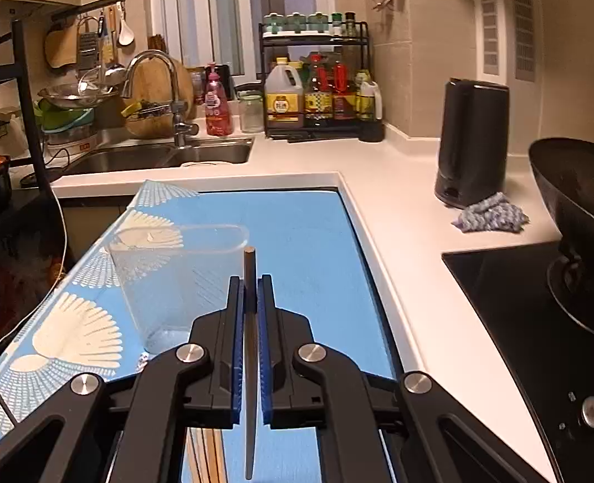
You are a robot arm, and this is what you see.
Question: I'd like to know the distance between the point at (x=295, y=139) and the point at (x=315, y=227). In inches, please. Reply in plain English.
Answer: Best guess: 20.7 inches.

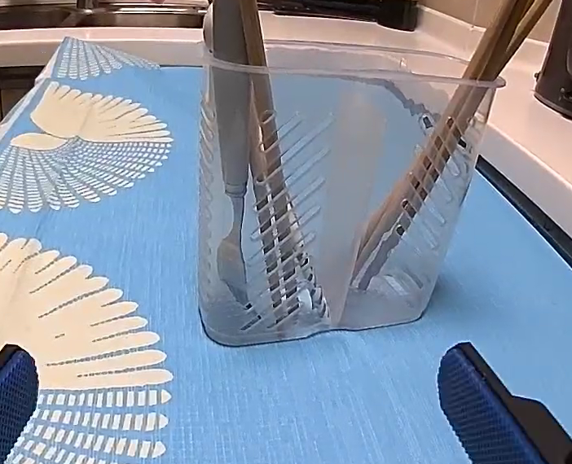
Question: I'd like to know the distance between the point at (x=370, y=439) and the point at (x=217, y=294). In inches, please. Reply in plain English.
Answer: Best guess: 4.2 inches.

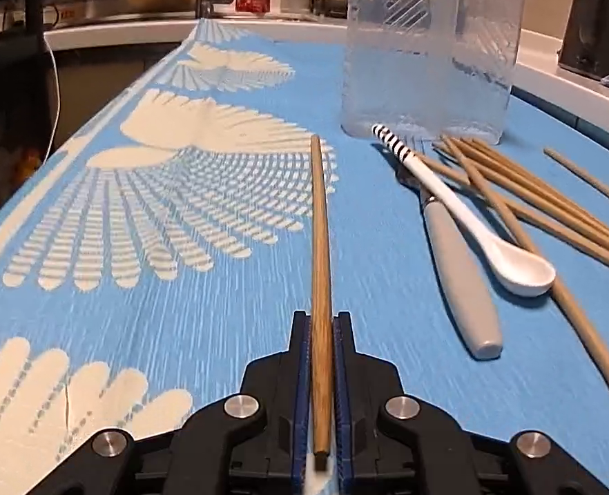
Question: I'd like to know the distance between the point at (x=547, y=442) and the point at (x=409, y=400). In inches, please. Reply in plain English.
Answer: Best guess: 1.2 inches.

